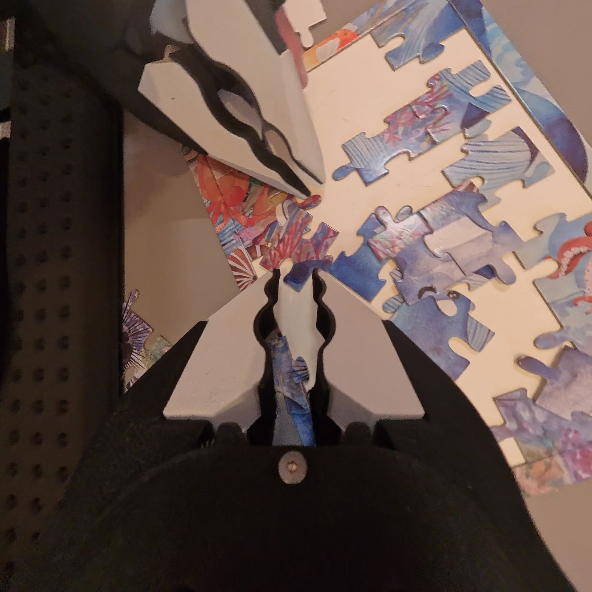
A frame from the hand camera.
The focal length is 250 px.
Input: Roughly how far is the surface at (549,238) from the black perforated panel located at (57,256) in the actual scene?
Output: Somewhere around 31.8 centimeters.
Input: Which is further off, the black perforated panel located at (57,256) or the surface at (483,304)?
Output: My answer is the black perforated panel located at (57,256).
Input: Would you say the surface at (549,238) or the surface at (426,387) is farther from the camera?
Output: Farther: the surface at (549,238)
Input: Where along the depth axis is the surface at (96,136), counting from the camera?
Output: Around 19.3 centimeters.
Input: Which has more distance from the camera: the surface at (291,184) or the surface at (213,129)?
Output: Farther: the surface at (291,184)
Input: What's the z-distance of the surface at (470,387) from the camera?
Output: The camera is 13.8 centimeters from the surface at (470,387).
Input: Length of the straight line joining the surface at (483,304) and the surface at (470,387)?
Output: Just about 4.7 centimeters.
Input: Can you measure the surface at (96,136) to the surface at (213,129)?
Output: I'd say 13.0 centimeters.
